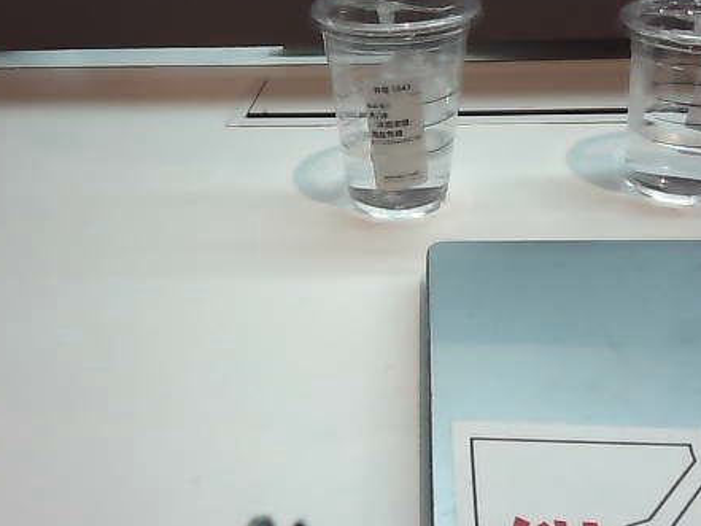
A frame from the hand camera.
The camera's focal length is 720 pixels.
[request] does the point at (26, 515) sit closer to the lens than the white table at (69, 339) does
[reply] yes
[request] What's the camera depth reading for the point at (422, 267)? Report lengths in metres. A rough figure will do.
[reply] 0.40
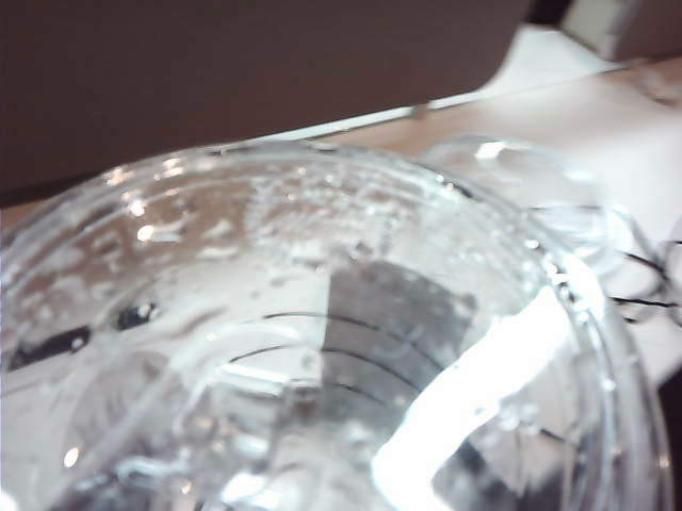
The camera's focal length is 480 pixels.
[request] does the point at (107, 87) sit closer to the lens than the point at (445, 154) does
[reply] yes
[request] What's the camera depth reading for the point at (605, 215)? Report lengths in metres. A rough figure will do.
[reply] 0.46
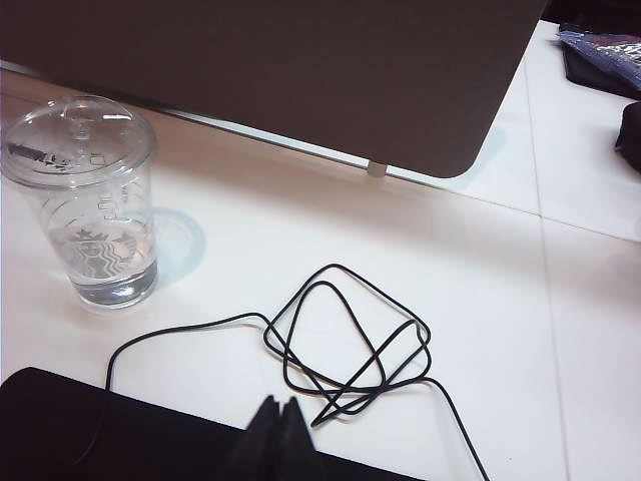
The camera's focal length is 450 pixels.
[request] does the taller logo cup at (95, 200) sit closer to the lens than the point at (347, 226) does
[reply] yes
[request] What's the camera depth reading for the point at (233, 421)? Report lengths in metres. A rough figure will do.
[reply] 0.33
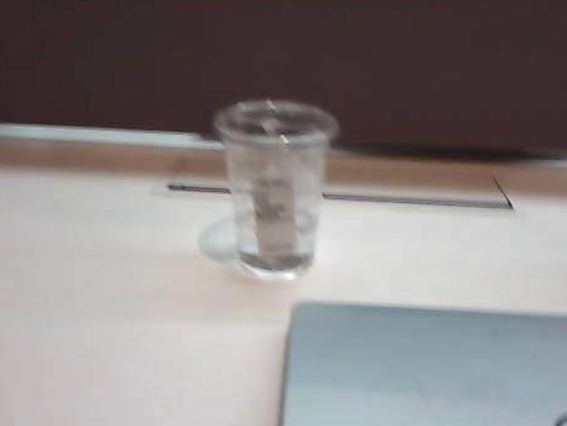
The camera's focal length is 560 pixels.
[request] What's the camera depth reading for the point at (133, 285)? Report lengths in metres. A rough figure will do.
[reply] 0.45
